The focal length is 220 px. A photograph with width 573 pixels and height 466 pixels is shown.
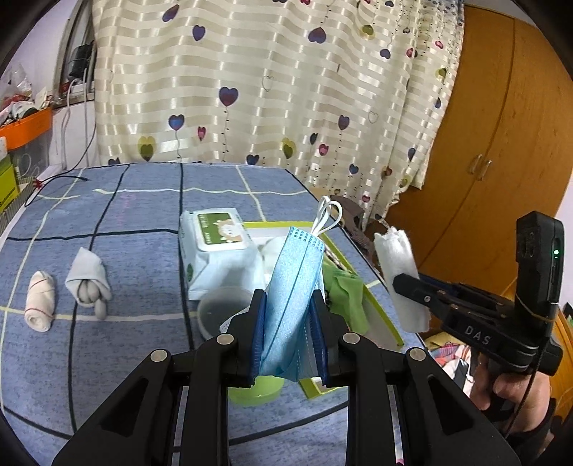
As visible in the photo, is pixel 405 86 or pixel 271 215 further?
pixel 405 86

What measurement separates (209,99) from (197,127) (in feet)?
0.316

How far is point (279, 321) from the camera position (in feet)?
0.338

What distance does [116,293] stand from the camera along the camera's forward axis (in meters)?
0.223

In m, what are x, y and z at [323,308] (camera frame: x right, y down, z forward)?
(0.018, 0.032, 0.100)

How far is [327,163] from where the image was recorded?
877mm

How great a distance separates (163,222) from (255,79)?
48.6 cm

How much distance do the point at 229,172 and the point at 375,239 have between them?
48.6 cm

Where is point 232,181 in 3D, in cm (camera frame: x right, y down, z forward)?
(-13.5, -15.1, 54.4)

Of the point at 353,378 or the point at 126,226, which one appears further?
the point at 126,226

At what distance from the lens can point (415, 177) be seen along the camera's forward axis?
0.891 m

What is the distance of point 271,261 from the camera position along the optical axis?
0.300m

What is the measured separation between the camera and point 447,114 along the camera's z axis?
0.676 meters

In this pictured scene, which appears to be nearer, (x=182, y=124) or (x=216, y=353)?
(x=216, y=353)

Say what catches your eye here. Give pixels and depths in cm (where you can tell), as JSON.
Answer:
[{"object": "folded blue face mask", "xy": [292, 286], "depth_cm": 11.1}, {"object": "green tray", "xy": [379, 318], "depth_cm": 29.6}, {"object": "clear round container", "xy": [222, 312]}, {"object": "white rolled sock", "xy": [40, 299]}, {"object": "green lid", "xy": [256, 388]}]

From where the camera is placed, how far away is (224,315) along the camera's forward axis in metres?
0.205

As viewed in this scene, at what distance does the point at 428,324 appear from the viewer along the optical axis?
0.158 metres

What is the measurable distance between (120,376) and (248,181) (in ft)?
1.722
